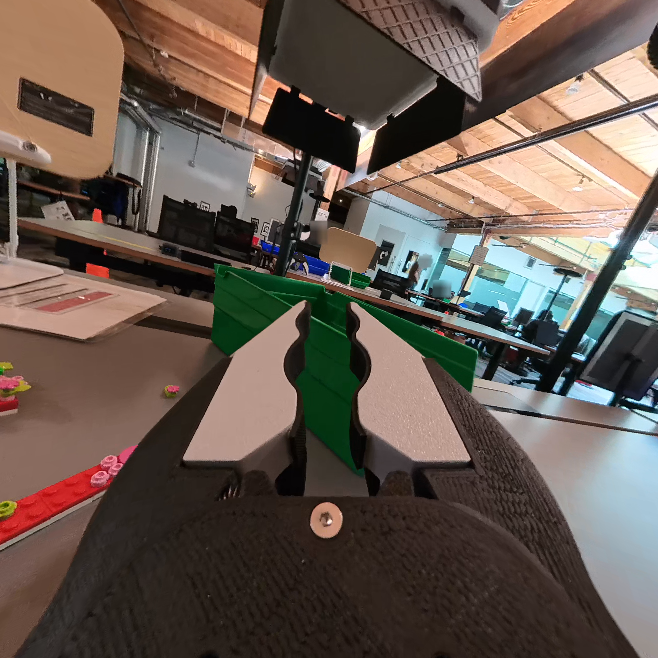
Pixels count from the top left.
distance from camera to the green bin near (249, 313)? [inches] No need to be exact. 12 in.
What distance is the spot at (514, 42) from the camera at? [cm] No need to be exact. 212 cm.
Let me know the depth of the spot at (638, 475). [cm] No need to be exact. 46 cm.
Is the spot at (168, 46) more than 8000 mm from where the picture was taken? No.
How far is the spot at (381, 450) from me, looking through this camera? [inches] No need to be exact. 3 in.
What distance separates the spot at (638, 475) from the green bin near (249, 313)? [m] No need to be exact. 0.68 m.
